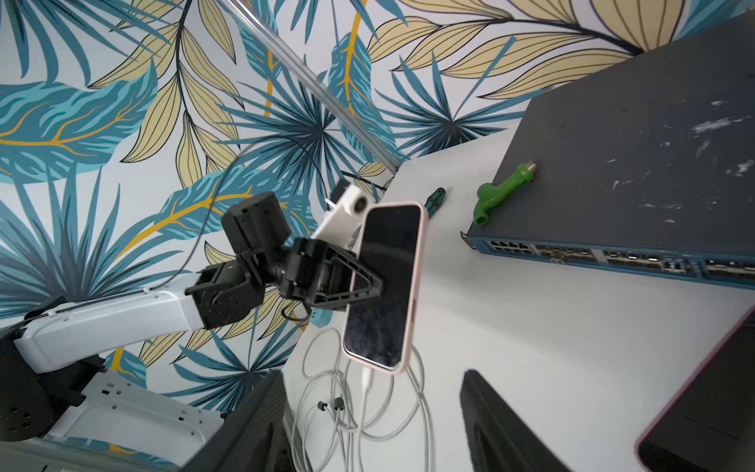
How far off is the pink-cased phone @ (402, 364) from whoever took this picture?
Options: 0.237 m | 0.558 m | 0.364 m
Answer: 0.237 m
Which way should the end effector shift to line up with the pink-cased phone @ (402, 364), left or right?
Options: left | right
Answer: right
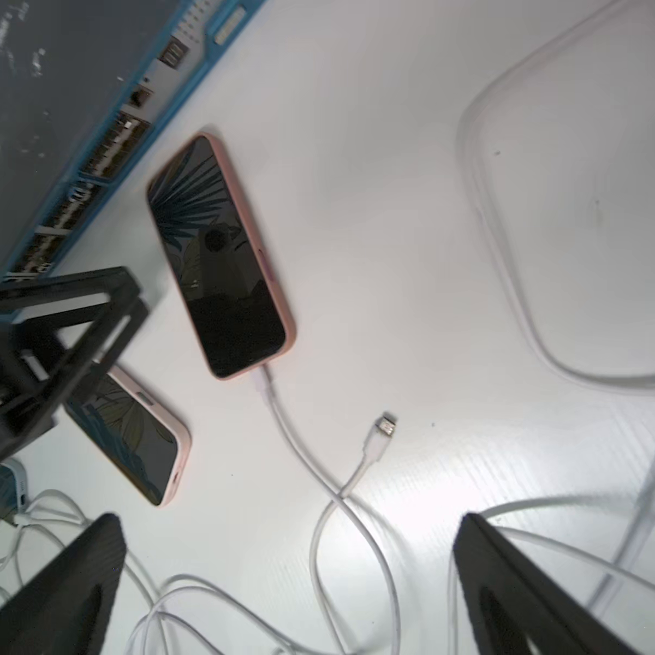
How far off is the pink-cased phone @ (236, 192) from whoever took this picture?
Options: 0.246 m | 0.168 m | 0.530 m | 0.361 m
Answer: 0.246 m
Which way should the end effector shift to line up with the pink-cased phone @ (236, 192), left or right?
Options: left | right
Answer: left
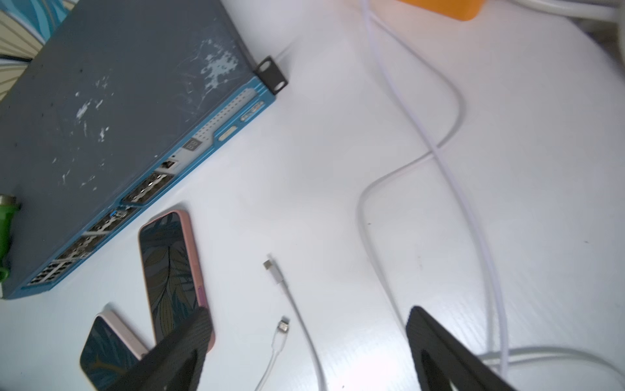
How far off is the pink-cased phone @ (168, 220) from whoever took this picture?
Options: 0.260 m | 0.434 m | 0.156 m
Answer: 0.260 m
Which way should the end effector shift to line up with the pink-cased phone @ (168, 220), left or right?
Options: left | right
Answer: left
